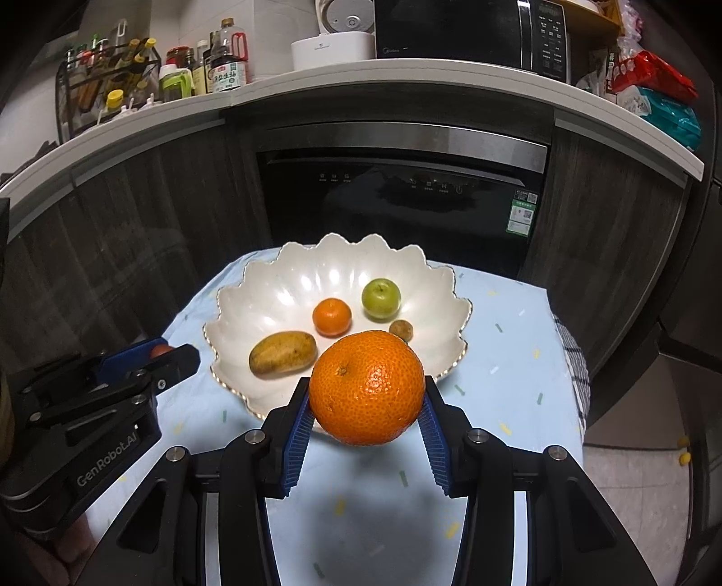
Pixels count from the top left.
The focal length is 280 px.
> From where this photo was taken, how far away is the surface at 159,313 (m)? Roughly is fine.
0.44
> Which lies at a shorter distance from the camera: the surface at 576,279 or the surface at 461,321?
surface at 461,321
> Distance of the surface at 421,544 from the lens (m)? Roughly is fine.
0.16
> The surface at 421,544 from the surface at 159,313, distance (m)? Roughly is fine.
0.57
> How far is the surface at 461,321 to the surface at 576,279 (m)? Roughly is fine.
0.37
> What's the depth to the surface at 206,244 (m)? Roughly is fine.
0.53
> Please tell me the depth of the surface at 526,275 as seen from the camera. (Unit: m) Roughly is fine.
0.48
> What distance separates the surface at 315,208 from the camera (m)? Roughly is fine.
0.57
